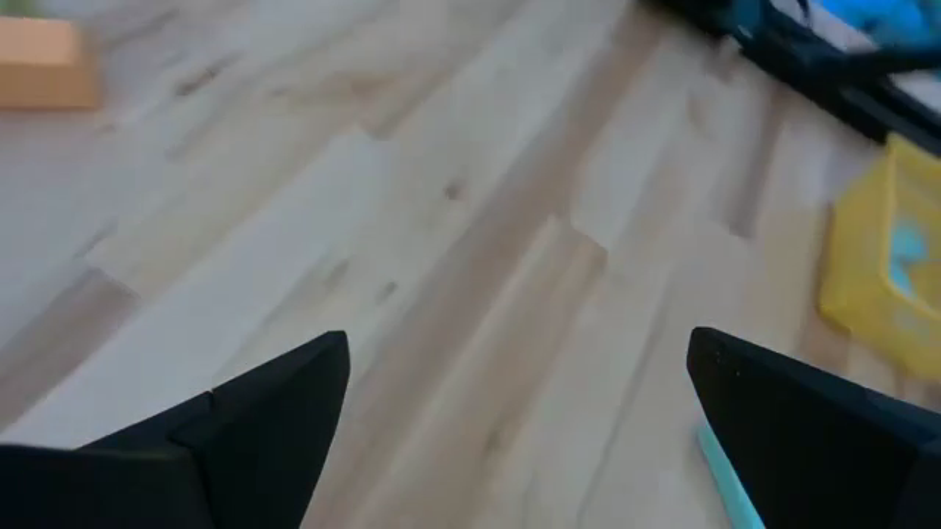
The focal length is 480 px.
left or right from the jaws to the yellow bin located at (890,316) - Right.
fingertips → the orange block located at (47,59) - 0.266 metres.
the yellow bin located at (890,316) ahead of fingertips along the approach axis - 0.170 metres.
